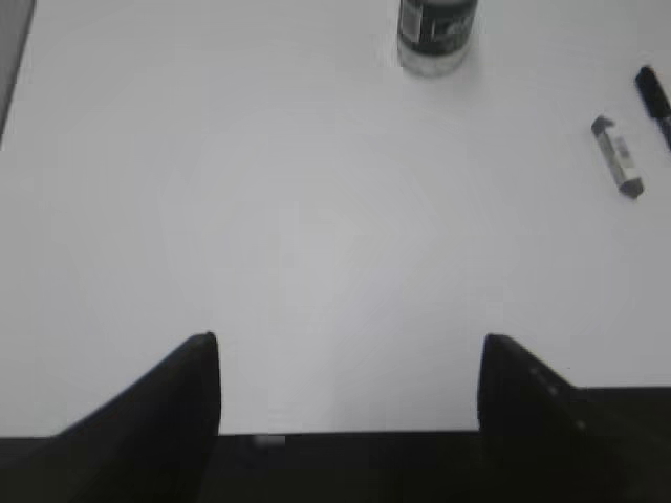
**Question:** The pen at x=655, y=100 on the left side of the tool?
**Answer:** no

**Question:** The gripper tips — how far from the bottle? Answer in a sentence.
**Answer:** The distance from the fingertips to the bottle is 0.329 m.

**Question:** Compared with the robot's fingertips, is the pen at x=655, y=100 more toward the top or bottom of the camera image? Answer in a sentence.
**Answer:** The pen at x=655, y=100 is nearer the top of the camera image than the robot's fingertips.

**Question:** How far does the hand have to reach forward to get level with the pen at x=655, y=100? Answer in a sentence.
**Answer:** The remaining forward travel before the fingers are even with the pen at x=655, y=100 is 0.318 m.

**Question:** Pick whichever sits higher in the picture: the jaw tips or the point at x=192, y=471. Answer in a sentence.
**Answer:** The jaw tips are higher in the picture.

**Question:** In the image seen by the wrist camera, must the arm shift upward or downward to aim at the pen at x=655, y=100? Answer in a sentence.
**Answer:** In my own camera frame, to point at the pen at x=655, y=100 I have to go up.

